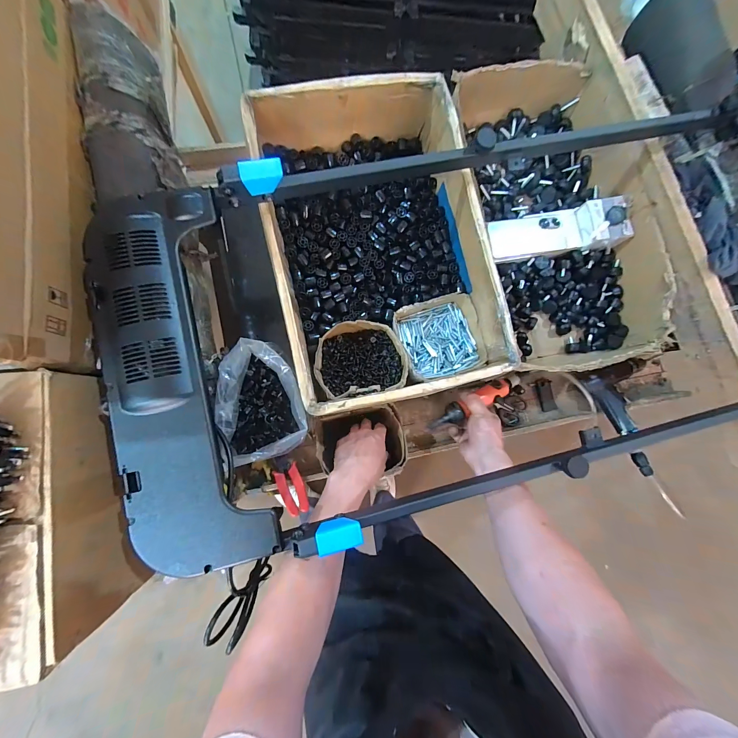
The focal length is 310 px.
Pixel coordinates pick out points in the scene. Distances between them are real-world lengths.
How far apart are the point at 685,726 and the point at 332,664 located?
1.540ft

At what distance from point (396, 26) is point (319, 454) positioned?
4.372 ft

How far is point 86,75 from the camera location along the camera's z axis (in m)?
0.456

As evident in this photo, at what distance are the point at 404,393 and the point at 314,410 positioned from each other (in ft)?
0.443

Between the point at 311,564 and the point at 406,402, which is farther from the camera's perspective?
the point at 406,402

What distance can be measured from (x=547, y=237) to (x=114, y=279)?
29.10 inches

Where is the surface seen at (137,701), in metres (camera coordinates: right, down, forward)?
(-0.865, 1.241, 1.164)

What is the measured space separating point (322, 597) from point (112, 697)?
1514 millimetres

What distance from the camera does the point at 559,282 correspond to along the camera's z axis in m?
0.659

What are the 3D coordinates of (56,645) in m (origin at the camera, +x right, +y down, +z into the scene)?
(-0.350, 0.309, 0.348)

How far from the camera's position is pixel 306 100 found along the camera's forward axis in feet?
1.690

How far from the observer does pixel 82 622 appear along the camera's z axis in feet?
1.241

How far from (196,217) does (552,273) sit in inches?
25.94

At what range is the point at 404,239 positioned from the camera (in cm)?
62.5

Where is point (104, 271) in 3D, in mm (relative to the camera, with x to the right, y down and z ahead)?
(-333, -123, 392)

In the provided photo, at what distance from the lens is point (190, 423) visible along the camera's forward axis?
385mm

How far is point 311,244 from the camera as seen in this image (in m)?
0.612

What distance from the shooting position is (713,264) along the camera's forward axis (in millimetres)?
529

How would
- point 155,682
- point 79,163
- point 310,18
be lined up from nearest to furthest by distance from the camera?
point 79,163
point 310,18
point 155,682

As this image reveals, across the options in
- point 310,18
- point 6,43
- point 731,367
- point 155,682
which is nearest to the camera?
point 6,43

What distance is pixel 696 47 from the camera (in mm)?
573

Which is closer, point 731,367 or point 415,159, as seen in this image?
point 415,159

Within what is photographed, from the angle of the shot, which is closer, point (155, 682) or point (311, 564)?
point (311, 564)
